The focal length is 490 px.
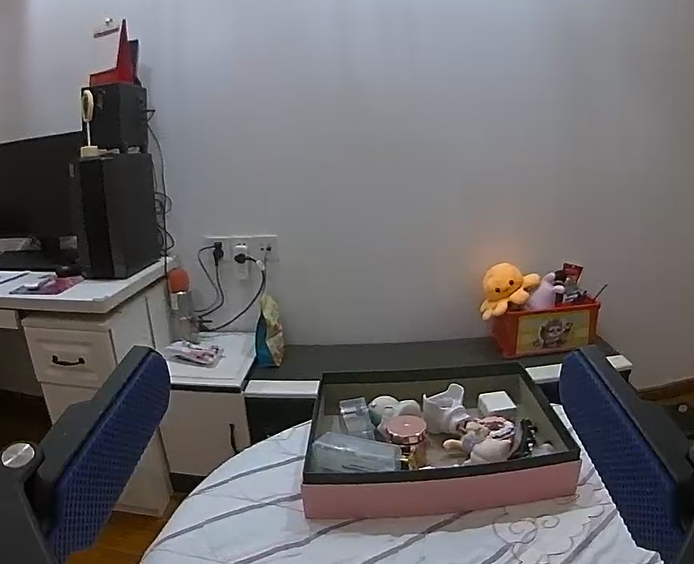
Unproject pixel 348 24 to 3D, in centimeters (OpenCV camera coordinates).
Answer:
(0.2, -82.4, 143.1)

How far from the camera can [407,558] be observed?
15.21 inches

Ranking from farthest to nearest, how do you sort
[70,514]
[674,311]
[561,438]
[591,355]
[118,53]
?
[674,311]
[118,53]
[561,438]
[591,355]
[70,514]

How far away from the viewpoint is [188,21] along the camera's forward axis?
143.9cm

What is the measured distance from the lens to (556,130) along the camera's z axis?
58.71 inches

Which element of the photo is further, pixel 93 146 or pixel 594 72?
pixel 594 72

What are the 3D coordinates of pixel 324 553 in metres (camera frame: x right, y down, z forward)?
(-0.021, 0.247, 0.397)

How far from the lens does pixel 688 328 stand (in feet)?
5.424

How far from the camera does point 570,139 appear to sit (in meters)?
1.496

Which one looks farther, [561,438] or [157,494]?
[157,494]

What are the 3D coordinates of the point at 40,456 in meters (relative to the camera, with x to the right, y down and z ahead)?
(-0.056, 0.034, 0.074)

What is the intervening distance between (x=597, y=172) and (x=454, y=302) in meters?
0.677

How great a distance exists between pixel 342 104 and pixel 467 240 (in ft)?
1.980

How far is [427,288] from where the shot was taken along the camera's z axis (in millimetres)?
1630

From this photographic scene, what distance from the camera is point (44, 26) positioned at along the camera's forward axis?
4.753ft

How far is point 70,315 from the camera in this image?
1.143 meters

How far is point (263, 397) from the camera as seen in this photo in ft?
4.405

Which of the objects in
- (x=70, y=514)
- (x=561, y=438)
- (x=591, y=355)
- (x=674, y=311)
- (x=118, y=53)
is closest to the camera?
(x=70, y=514)

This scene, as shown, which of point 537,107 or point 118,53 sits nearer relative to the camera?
point 118,53

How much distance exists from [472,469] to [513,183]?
4.229 feet

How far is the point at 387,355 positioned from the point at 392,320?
134 mm

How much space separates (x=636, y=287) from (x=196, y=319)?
5.198 ft

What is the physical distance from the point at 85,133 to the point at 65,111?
41.6 centimetres
